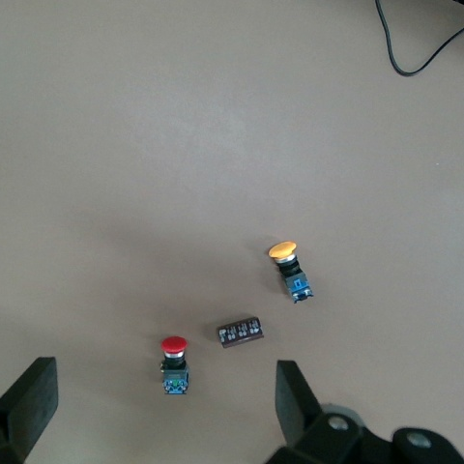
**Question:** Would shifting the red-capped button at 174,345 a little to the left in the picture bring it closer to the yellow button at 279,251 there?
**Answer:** no

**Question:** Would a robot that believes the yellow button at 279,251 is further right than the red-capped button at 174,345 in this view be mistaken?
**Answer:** no

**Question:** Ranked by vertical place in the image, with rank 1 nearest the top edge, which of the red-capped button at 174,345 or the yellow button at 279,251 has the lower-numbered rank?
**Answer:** the yellow button

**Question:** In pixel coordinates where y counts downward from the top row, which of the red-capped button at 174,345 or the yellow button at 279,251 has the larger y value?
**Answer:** the red-capped button

